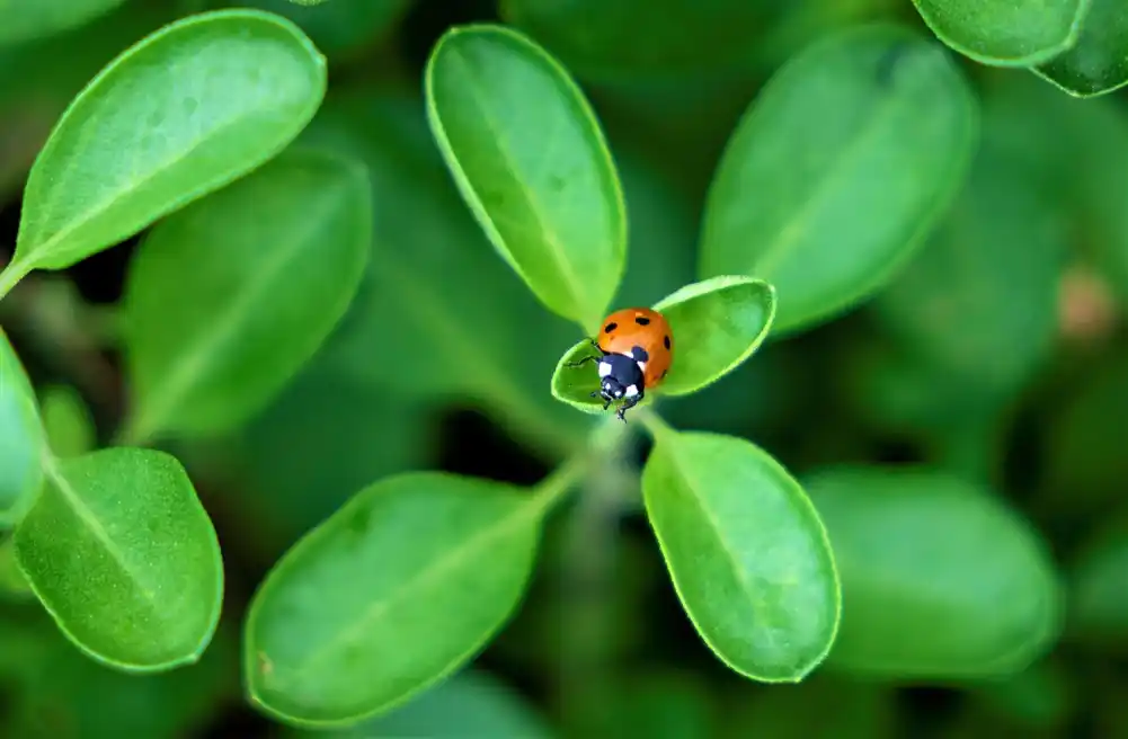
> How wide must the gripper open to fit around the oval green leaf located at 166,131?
Around 0.4 inches
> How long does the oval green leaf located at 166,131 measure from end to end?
Around 0.9 inches
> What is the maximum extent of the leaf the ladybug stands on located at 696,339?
Around 0.6 inches
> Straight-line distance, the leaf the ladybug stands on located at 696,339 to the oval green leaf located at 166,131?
Around 1.5 inches
